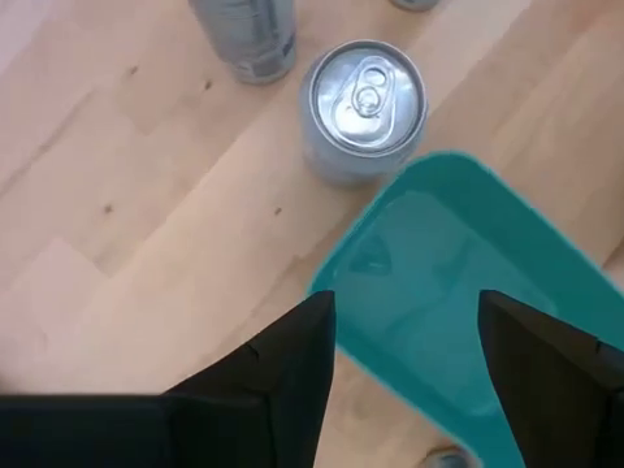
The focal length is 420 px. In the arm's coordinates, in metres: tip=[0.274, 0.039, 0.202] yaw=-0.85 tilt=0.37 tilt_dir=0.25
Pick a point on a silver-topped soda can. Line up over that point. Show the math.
Silver-topped soda can: pixel (364, 96)
Spot straight below the gripper: (335, 260)
Error right in the picture ≈ 0.004 m
Error up in the picture ≈ 0.083 m
Picture right, in the arm's axes = (cos(yaw), sin(yaw)) = (cos(-0.85), sin(-0.85)) = (0.660, -0.751)
Picture up, in the arm's axes = (-sin(yaw), cos(yaw)) = (0.751, 0.660)
Move = error right * picture right + error up * picture up = 0.004 * (0.660, -0.751) + 0.083 * (0.751, 0.660) = (0.065, 0.052) m
Goal = tip + move = (0.274, 0.039) + (0.065, 0.052) = (0.339, 0.091) m
Length of the move = sqrt(0.065^2 + 0.052^2) = 0.083 m
Lined up already (within 0.02 m)? 0.083 >= 0.02, so no
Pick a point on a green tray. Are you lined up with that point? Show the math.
Green tray: pixel (469, 293)
Spot straight below the gripper: (335, 260)
Error right in the picture ≈ 0.107 m
Error up in the picture ≈ -0.029 m
Picture right, in the arm's axes = (cos(yaw), sin(yaw)) = (cos(-0.85), sin(-0.85)) = (0.660, -0.751)
Picture up, in the arm's axes = (-sin(yaw), cos(yaw)) = (0.751, 0.660)
Move = error right * picture right + error up * picture up = 0.107 * (0.660, -0.751) + (-0.029) * (0.751, 0.660) = (0.049, -0.099) m
Goal = tip + move = (0.274, 0.039) + (0.049, -0.099) = (0.323, -0.060) m
Length of the move = sqrt(0.049^2 + (-0.099)^2) = 0.110 m
Lined up (within 0.02 m)? 0.110 >= 0.02, so no
